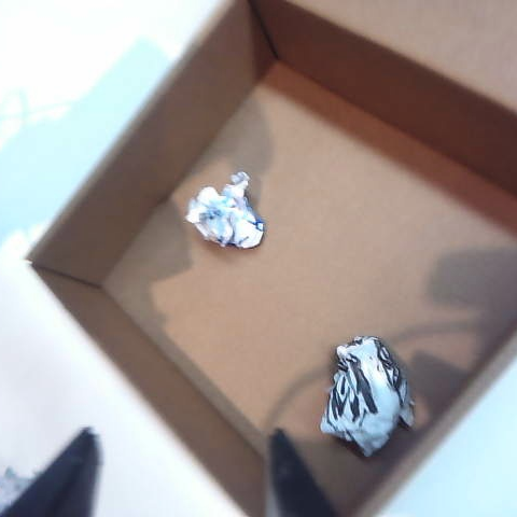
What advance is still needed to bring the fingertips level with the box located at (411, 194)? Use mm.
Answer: Around 173 millimetres.
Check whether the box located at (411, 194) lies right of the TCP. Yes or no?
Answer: Yes.
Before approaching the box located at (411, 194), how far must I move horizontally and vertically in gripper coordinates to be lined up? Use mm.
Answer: 98 millimetres right and 23 millimetres down.
